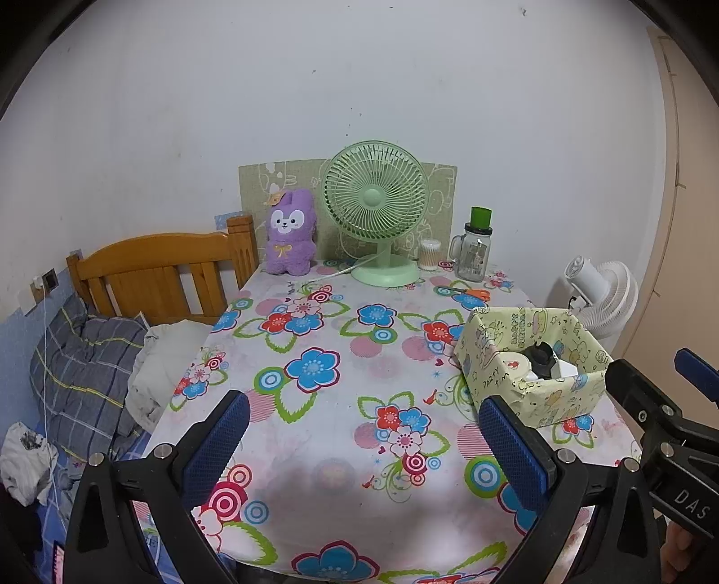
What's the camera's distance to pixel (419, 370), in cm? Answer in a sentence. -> Along the camera's viewing axis, pixel (419, 370) is 40.1 cm out.
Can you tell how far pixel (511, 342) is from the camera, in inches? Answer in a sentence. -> From the viewpoint of this photo, pixel (511, 342) is 15.3 in away.
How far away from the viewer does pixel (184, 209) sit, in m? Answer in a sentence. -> From where the picture was taken, pixel (184, 209) is about 0.665 m away.
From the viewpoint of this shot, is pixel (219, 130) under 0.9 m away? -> Yep.
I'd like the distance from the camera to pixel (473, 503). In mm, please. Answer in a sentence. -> Along the camera's viewing axis, pixel (473, 503) is 223 mm out.
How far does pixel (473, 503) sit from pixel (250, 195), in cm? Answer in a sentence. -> Taking depth into account, pixel (250, 195) and pixel (473, 503) are 80.9 cm apart.
